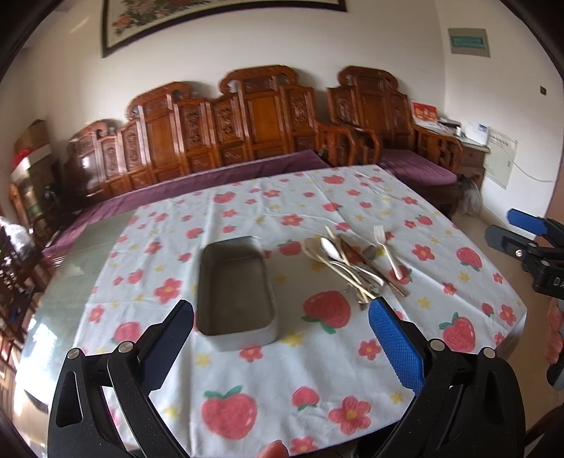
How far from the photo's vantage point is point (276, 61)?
1084 mm

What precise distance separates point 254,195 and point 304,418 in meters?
0.615

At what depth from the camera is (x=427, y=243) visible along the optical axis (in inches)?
17.07

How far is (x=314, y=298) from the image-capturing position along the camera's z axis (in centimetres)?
36.1

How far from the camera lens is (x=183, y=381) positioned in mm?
251

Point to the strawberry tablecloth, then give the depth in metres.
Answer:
(246, 381), 0.256 metres

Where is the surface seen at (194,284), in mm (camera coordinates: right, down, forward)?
(-178, 92, 409)

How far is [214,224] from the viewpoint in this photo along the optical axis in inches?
22.66

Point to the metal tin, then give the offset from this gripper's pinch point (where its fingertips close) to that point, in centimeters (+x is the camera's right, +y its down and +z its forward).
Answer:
(235, 289), offset (-8.6, 5.8, 26.0)

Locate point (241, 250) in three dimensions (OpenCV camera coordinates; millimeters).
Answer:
(-82, 23, 442)

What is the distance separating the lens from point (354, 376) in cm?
24.4

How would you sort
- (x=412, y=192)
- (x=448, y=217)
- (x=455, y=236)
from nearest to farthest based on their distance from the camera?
(x=455, y=236), (x=412, y=192), (x=448, y=217)

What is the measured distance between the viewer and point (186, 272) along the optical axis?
440 mm

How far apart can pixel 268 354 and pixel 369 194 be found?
547 mm

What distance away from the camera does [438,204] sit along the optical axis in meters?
1.043

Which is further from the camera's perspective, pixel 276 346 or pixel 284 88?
pixel 284 88

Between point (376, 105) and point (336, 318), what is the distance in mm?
1572

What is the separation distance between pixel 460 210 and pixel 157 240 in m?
1.972

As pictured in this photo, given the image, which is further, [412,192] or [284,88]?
[284,88]
